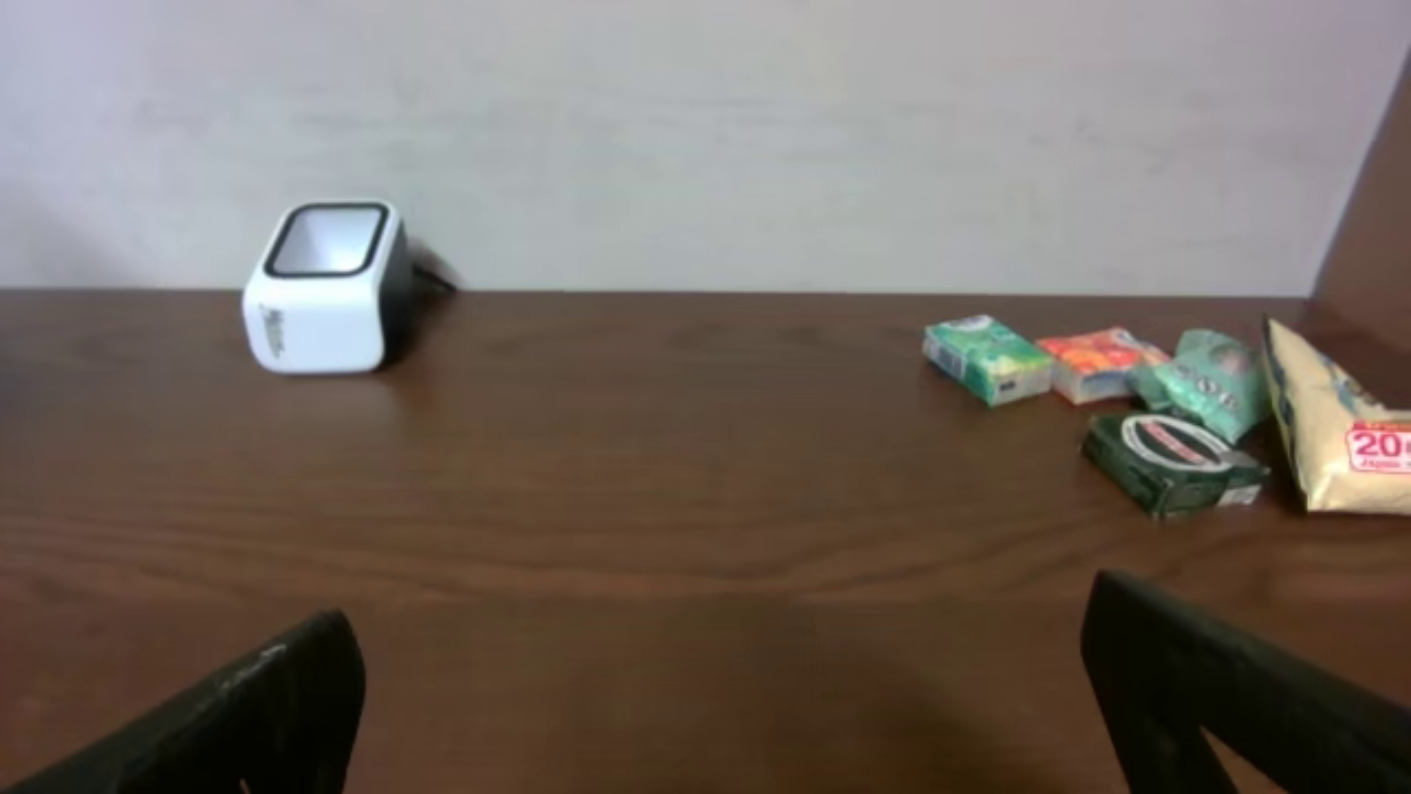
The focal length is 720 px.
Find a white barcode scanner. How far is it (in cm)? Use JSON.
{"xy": [327, 285], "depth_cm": 46.9}
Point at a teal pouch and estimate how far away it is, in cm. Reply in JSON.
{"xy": [1202, 380], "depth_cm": 43.3}
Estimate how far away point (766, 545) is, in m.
0.354
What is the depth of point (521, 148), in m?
0.564
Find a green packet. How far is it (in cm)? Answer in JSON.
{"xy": [986, 360], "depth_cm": 46.4}
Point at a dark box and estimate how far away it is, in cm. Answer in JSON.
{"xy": [1171, 462], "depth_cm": 38.0}
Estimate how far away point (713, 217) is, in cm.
59.3
